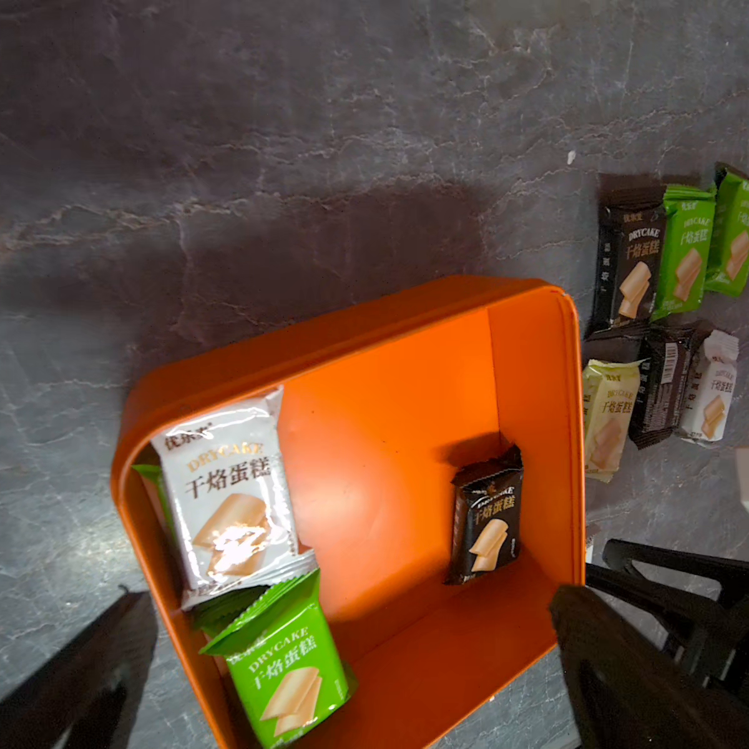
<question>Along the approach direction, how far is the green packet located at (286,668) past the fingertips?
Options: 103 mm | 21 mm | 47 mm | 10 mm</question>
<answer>47 mm</answer>
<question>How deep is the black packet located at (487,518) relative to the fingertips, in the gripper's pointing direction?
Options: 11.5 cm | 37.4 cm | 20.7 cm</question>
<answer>11.5 cm</answer>
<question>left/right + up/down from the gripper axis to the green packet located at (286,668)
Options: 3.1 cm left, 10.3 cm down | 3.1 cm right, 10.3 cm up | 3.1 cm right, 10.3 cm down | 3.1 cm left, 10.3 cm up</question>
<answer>3.1 cm left, 10.3 cm down</answer>
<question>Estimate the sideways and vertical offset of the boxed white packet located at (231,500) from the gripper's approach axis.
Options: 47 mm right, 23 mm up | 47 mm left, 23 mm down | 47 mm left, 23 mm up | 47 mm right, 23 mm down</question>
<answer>47 mm left, 23 mm down</answer>
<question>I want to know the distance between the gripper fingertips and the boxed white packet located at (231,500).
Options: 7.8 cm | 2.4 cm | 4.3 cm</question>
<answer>7.8 cm</answer>
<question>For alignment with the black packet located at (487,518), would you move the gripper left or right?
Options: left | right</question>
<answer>right</answer>
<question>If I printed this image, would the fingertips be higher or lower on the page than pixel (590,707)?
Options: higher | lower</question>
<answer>higher</answer>
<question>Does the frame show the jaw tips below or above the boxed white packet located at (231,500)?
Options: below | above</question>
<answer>below</answer>
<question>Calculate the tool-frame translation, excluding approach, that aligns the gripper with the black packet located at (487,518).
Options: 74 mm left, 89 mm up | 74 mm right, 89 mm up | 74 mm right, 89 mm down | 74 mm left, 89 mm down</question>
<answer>74 mm right, 89 mm down</answer>
